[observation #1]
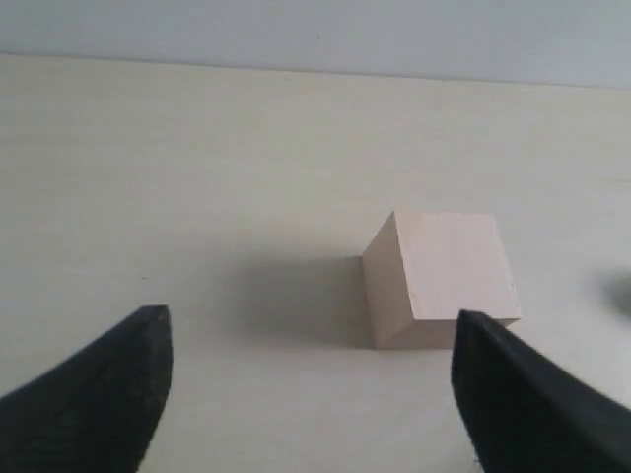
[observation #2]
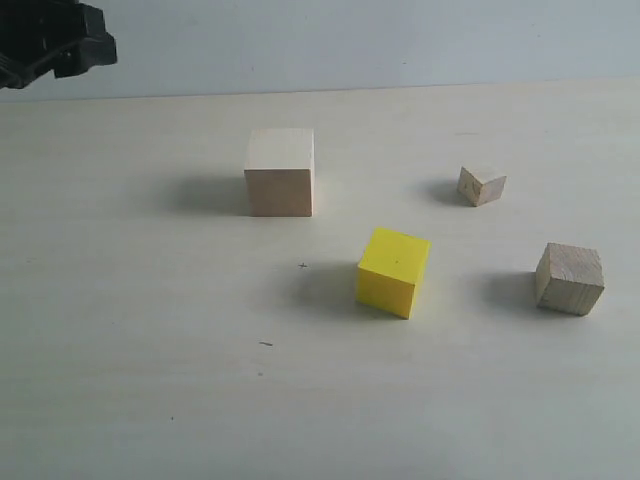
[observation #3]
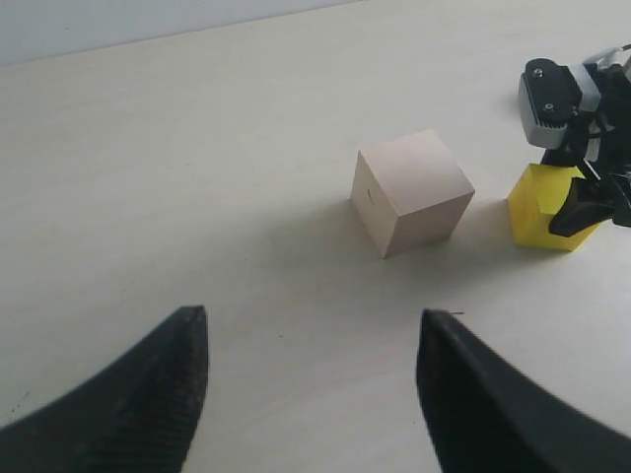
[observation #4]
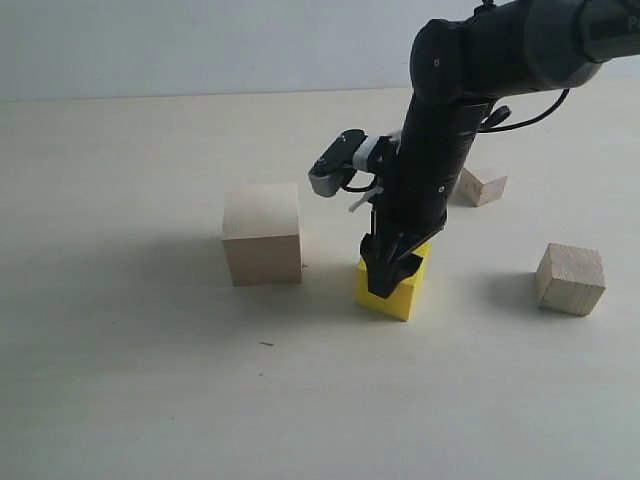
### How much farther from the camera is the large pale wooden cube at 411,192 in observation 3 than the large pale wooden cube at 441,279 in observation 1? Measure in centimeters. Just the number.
10.3

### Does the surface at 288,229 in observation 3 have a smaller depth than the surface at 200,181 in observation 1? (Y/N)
N

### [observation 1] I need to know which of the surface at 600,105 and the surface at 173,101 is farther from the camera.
surface at 600,105

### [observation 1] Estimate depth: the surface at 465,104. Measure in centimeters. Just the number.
53.3

